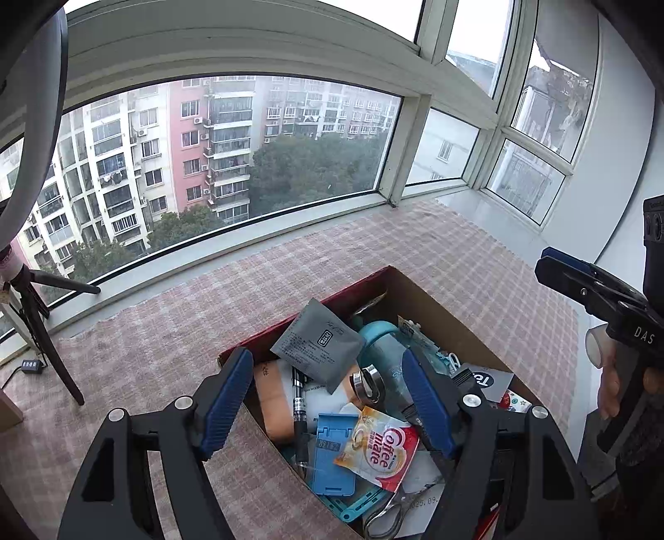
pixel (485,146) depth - 924 mm
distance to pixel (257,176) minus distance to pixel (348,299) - 124 mm
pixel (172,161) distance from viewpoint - 303 mm
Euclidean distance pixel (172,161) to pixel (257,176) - 166 mm
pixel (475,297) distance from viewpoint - 471 mm
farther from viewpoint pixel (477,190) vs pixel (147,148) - Pixel (477,190)
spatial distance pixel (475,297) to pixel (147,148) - 645 mm
